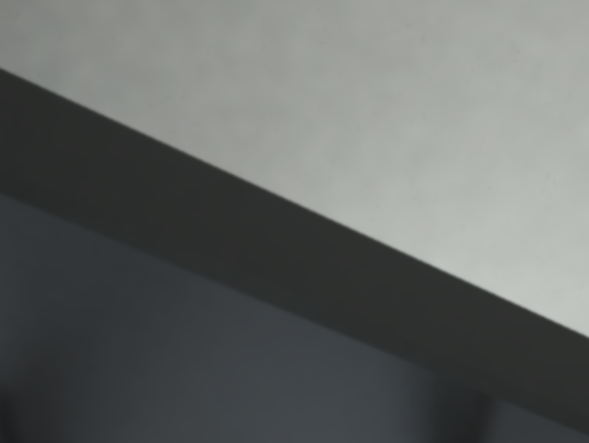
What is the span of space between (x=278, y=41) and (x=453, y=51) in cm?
21.2

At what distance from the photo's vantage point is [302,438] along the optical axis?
11.1 cm

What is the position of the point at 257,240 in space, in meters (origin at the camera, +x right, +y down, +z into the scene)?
(-0.005, 0.003, 0.105)

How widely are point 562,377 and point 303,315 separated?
0.159 feet

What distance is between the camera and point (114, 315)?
0.318ft

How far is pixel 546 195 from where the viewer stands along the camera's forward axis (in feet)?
3.407

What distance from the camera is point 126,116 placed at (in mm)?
933

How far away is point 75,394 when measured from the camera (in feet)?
0.341

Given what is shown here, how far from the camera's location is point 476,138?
98.6cm

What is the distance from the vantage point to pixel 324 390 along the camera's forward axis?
106 millimetres

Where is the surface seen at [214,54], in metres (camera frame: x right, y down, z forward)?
(-0.096, -0.201, 0.901)

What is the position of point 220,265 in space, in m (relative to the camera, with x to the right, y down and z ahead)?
(-0.010, 0.006, 0.096)

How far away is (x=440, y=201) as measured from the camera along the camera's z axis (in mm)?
1031

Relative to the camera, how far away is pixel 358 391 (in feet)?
0.351
